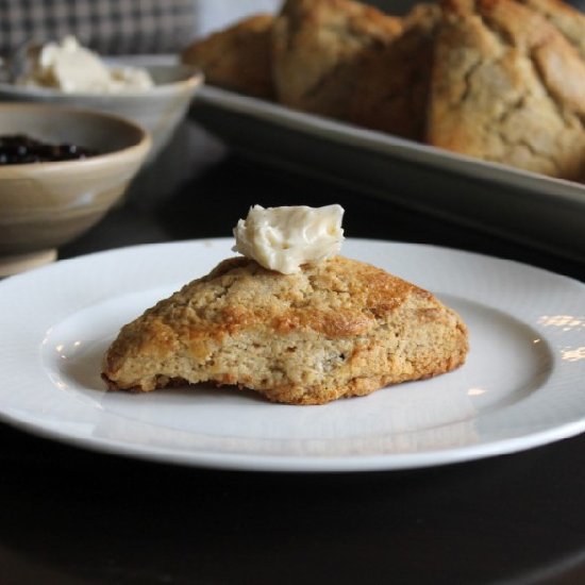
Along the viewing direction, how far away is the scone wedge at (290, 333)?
47.4 cm
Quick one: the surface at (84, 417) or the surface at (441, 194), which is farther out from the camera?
the surface at (441, 194)
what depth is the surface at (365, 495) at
44.0 cm
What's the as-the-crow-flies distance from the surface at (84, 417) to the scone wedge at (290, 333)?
6.7 cm
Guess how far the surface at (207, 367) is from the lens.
47.2 cm
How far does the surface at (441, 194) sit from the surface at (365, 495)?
22.5 cm
